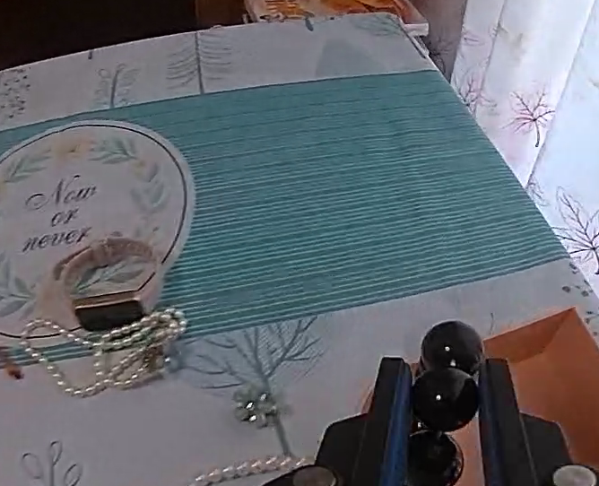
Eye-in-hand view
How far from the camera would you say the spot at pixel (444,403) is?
About 11.4 centimetres.
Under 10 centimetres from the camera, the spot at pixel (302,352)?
No.
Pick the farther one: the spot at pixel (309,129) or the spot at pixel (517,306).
The spot at pixel (309,129).
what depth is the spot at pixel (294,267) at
About 34.2 centimetres.
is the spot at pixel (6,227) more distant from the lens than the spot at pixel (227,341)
Yes.
